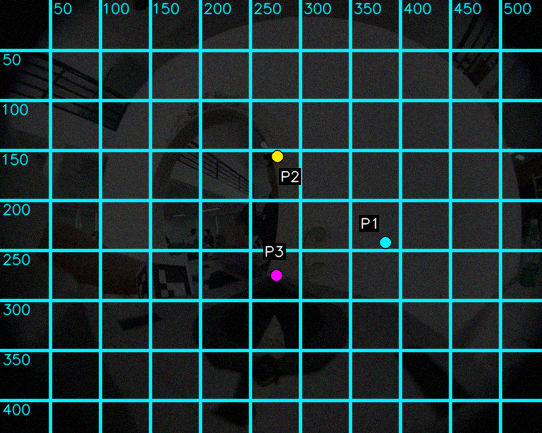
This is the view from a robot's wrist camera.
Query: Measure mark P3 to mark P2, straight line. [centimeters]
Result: About 22.0 cm, straight-line.
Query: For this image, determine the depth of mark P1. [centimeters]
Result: Mark P1 sits about 17.6 cm away.
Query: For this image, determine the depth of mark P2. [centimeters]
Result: The camera is 22.9 cm from mark P2.
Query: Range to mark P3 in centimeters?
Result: 22.0 cm.
